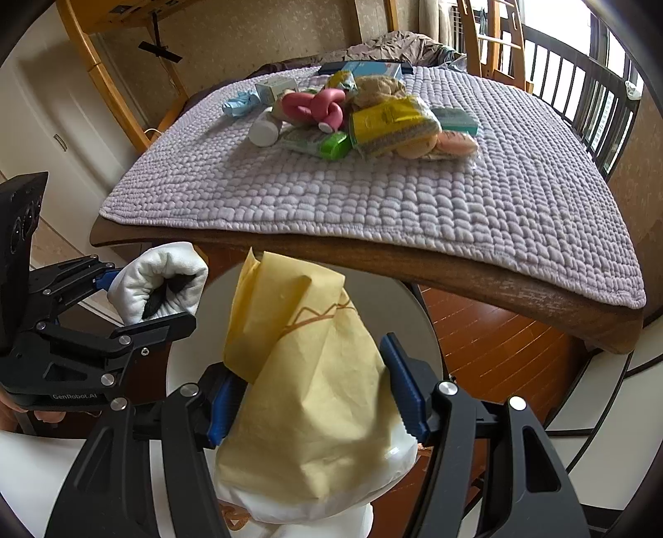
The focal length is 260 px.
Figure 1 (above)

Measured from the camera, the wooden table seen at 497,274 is 132 millimetres away.
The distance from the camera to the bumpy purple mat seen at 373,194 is 174 millimetres.
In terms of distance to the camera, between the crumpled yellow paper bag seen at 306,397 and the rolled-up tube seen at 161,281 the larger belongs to the rolled-up tube.
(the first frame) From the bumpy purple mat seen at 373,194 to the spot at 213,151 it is 210 millimetres.
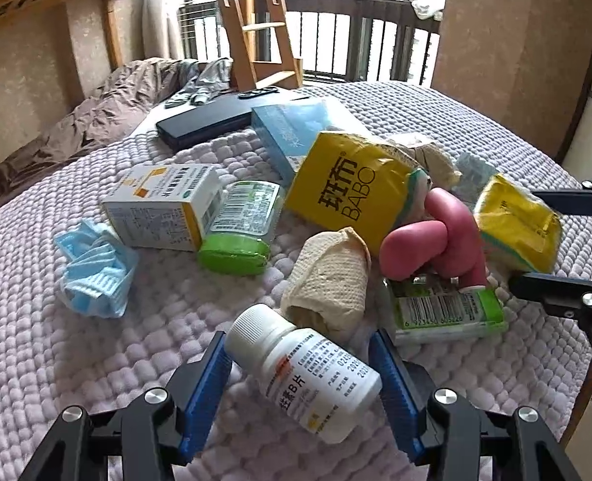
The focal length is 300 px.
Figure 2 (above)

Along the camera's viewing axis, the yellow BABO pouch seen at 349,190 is 157 millimetres out.
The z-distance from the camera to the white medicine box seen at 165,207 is 143 millimetres.
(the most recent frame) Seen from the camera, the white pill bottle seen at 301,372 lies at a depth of 87 millimetres.
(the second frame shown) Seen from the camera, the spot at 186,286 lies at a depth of 149 millimetres.
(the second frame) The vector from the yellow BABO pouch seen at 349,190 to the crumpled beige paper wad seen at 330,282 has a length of 63 millimetres.
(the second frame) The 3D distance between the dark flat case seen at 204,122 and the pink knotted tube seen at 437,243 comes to 240 millimetres.
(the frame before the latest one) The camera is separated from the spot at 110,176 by 1155 millimetres.
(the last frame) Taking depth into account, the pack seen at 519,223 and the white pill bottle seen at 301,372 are 143 millimetres apart.
